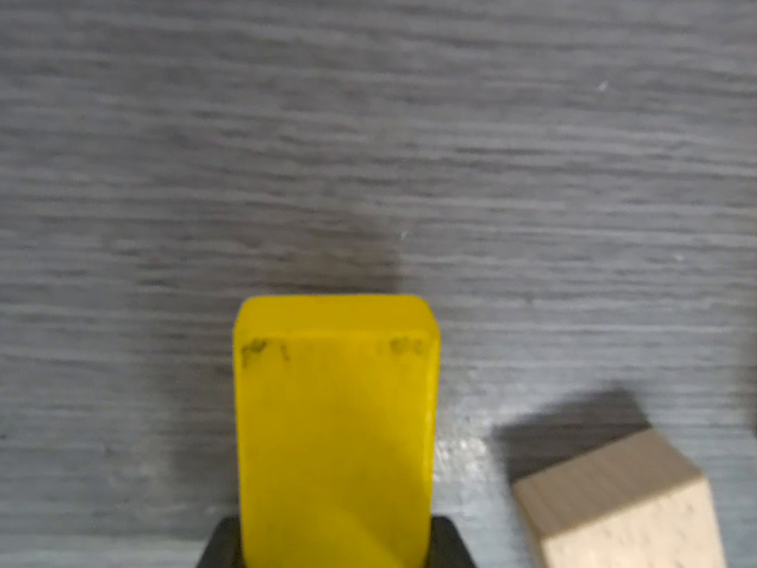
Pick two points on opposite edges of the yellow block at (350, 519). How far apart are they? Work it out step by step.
Actual size ~ 2.8 cm
Endpoints: (242, 519), (430, 519)
Size in pixels = 430 - 242 = 188 px
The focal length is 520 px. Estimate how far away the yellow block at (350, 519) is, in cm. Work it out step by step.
Depth = focal length * actual size / size in pixels = 520 * 2.8 / 188 = 7.7 cm
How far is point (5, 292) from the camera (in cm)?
8.3
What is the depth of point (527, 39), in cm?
7.8
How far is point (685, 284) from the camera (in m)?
0.087
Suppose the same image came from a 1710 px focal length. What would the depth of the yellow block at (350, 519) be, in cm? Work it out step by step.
Depth = focal length * actual size / size in pixels = 1710 * 2.8 / 188 = 25.5 cm
